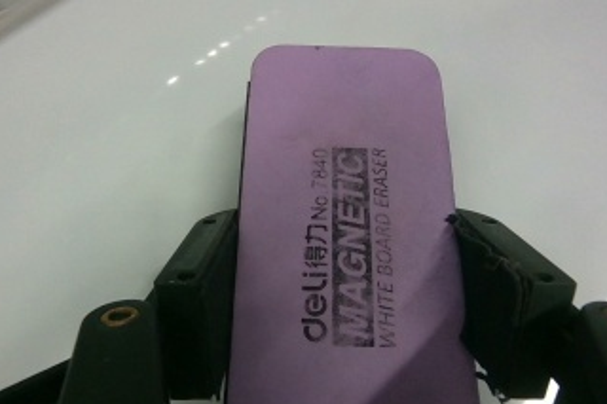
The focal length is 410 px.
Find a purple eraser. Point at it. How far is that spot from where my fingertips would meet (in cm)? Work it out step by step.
Where the fingertips would meet: pixel (340, 255), depth: about 11.4 cm
Purple eraser: pixel (351, 380), depth: about 7.7 cm
Ahead = object depth - fingertip depth = 7.7 - 11.4 = -3.7 cm
Right of the fingertips: about -0.1 cm
Down from the fingertips: about 2.1 cm
Total distance = sqrt(ahead^2 + right^2 + down^2) = sqrt((-3.7)^2 + (-0.1)^2 + 2.1^2) = 4.3 cm
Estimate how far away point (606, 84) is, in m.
0.141
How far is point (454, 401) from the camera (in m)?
0.076
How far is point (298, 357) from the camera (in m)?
0.078
